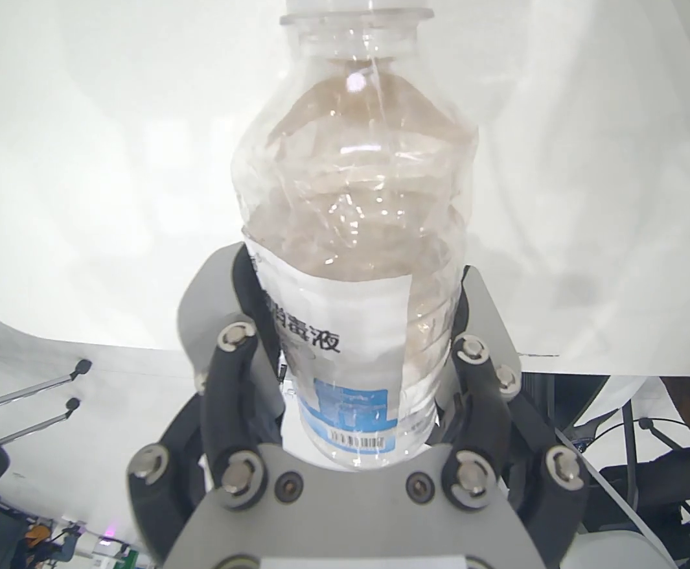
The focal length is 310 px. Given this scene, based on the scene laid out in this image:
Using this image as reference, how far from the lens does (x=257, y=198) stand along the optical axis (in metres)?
0.071

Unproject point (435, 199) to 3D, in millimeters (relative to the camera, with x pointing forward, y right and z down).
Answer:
(67, 20, -19)

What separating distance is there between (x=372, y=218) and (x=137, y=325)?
0.182 metres

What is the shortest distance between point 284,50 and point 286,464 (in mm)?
111

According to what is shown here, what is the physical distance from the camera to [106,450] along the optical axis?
1902 millimetres

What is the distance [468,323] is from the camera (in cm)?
10.0

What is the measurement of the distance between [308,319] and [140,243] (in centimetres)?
11.1

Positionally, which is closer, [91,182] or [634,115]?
[634,115]

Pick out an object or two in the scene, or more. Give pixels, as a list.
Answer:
- clear bottle (353, 184)

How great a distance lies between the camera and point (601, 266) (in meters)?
0.131

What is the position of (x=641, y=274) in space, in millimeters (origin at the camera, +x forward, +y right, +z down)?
(131, 137, -4)

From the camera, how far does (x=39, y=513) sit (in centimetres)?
282.3

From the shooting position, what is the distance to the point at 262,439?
7.4 cm

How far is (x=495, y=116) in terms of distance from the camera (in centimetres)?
9.6

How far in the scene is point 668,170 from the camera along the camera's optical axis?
0.328ft

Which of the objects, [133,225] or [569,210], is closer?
[569,210]
